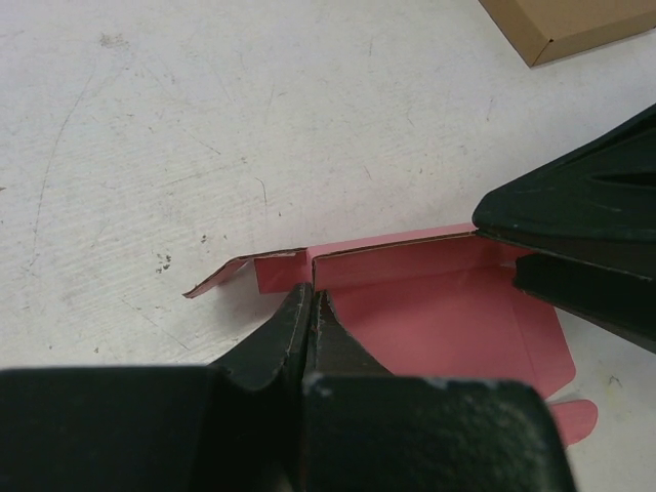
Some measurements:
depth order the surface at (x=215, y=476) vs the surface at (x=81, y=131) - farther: The surface at (x=81, y=131)
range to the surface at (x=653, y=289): 5.1 inches
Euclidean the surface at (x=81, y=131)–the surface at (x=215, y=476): 10.8 inches
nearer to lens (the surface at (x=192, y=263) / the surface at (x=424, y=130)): The surface at (x=192, y=263)
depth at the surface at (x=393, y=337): 8.8 inches
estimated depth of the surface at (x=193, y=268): 9.0 inches
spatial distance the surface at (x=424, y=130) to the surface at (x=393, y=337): 5.7 inches
